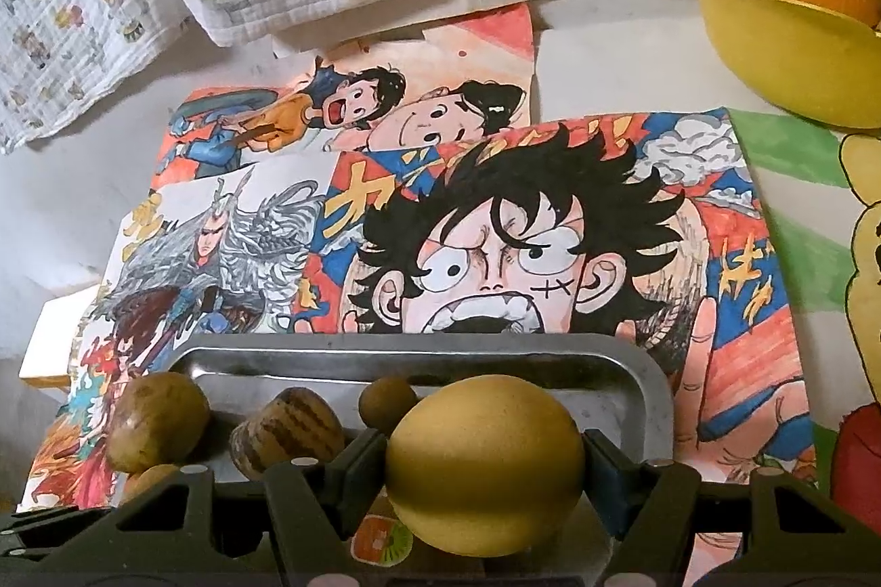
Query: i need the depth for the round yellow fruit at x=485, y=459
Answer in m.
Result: around 0.117 meters
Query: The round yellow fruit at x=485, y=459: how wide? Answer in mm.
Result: around 50 millimeters
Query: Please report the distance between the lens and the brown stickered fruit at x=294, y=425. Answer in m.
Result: around 0.199 meters
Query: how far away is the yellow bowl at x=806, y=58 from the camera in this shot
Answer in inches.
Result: around 7.8 inches
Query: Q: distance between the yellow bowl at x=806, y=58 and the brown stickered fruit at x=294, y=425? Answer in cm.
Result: around 30.7 centimeters
